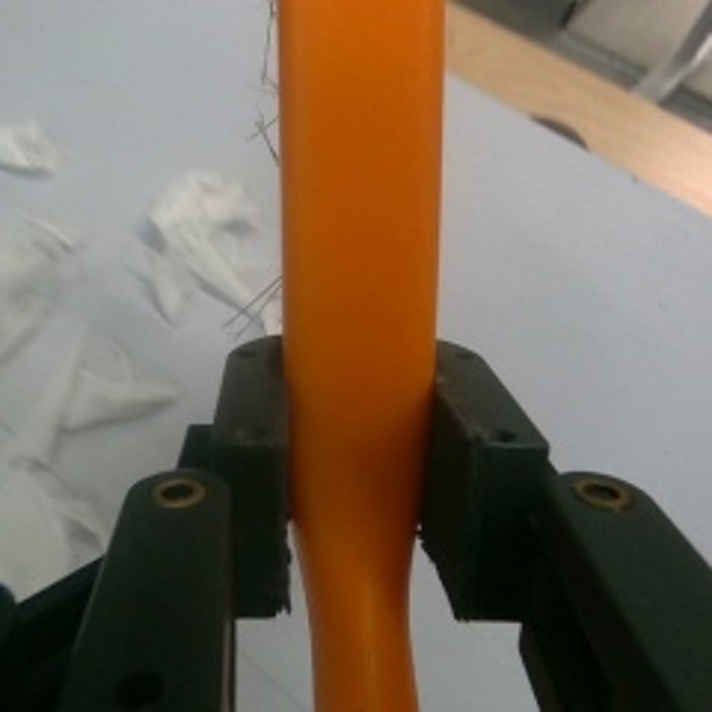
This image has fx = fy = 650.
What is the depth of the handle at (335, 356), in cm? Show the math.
True size ≈ 2.1 cm
Edge pixels: (283, 356), (434, 356)
Apparent size = 434 - 283 = 151 px
Depth = focal length * true size / apparent size = 650 * 2.1 / 151 = 9.0 cm
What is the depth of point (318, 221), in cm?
8.3
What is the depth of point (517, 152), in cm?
33.5
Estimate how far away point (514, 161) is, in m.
0.33
